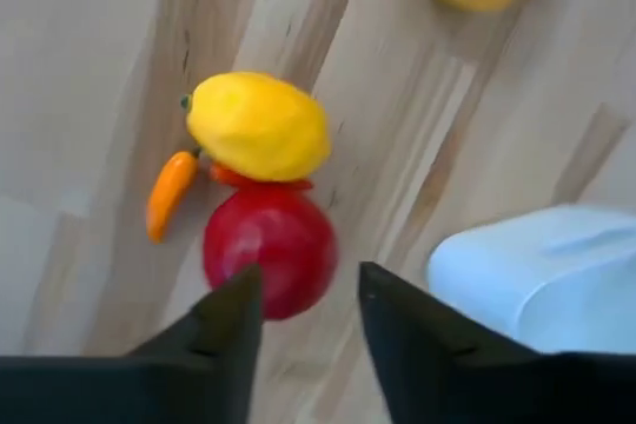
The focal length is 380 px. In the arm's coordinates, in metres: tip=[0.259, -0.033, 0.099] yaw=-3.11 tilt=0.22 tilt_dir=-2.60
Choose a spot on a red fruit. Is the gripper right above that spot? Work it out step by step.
Red fruit: pixel (269, 252)
Going straight down, the gripper lands at: (274, 223)
Offset right in the image ≈ -0.003 m
Offset up in the image ≈ -0.012 m
Image right, in the arm's axes = (cos(yaw), sin(yaw)) = (cos(-3.11), sin(-3.11)) = (-1.000, -0.032)
Image up, in the arm's axes = (-sin(yaw), cos(yaw)) = (0.032, -1.000)
Move = offset right × image right + offset up × image up = -0.003 × (-1.000, -0.032) + (-0.012) × (0.032, -1.000) = (0.003, 0.012) m
New position = tip + move = (0.259, -0.033) + (0.003, 0.012) = (0.262, -0.021) m
Distance to move = √(0.003² + 0.012²) = 0.012 m
Lined up (within 0.02 m)? 0.012 < 0.02, so yes
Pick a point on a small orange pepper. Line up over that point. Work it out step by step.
Small orange pepper: pixel (170, 194)
Going straight down, the gripper lands at: (274, 223)
Offset right in the image ≈ -0.048 m
Offset up in the image ≈ 0.009 m
Image right, in the arm's axes = (cos(yaw), sin(yaw)) = (cos(-3.11), sin(-3.11)) = (-1.000, -0.032)
Image up, in the arm's axes = (-sin(yaw), cos(yaw)) = (0.032, -1.000)
Move = offset right × image right + offset up × image up = -0.048 × (-1.000, -0.032) + 0.009 × (0.032, -1.000) = (0.048, -0.007) m
New position = tip + move = (0.259, -0.033) + (0.048, -0.007) = (0.307, -0.040) m
Distance to move = √(0.048² + (-0.007)²) = 0.049 m
Already lined up (within 0.02 m)? 0.049 ≥ 0.02, so no
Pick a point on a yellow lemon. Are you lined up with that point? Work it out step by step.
Yellow lemon: pixel (257, 124)
Going straight down, the gripper lands at: (274, 223)
Offset right in the image ≈ -0.008 m
Offset up in the image ≈ 0.043 m
Image right, in the arm's axes = (cos(yaw), sin(yaw)) = (cos(-3.11), sin(-3.11)) = (-1.000, -0.032)
Image up, in the arm's axes = (-sin(yaw), cos(yaw)) = (0.032, -1.000)
Move = offset right × image right + offset up × image up = -0.008 × (-1.000, -0.032) + 0.043 × (0.032, -1.000) = (0.009, -0.043) m
New position = tip + move = (0.259, -0.033) + (0.009, -0.043) = (0.268, -0.076) m
Distance to move = √(0.009² + (-0.043)²) = 0.044 m
Lined up (within 0.02 m)? 0.044 ≥ 0.02, so no
